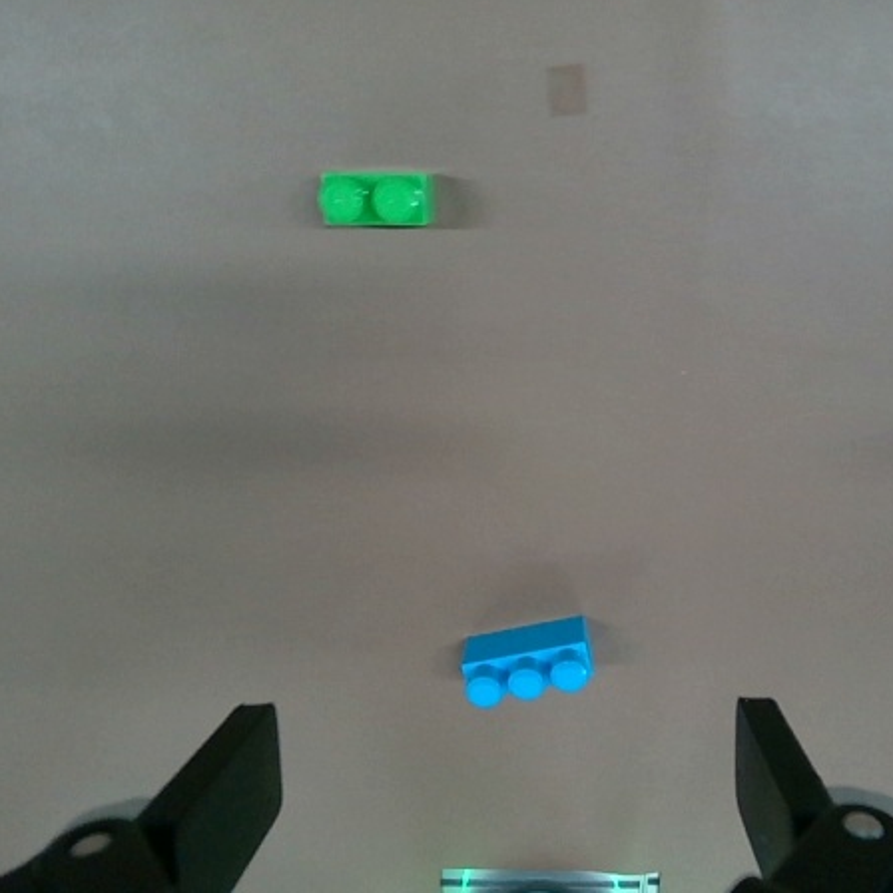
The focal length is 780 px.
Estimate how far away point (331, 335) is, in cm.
53.5
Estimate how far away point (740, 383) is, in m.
0.546
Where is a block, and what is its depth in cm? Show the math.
Position in the image: (521, 662)
Opposite edges: (464, 674), (591, 651)
Size in the image = sqrt((591 - 464)^2 + (674 - 651)^2) = 129 px
Actual size ≈ 9.7 cm
Depth = focal length * actual size / size in the image = 780 * 9.7 / 129 = 58.7 cm
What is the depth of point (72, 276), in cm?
52.1
